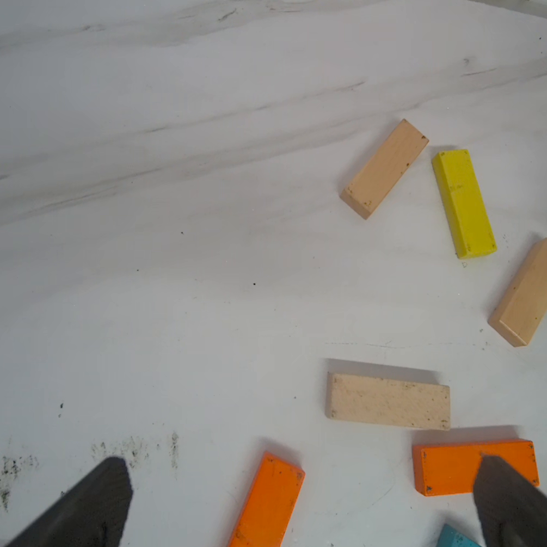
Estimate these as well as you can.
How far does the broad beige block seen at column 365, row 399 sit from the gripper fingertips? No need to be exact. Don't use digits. seventeen centimetres
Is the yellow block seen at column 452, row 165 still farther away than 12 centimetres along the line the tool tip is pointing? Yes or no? yes
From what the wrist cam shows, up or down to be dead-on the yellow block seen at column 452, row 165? up
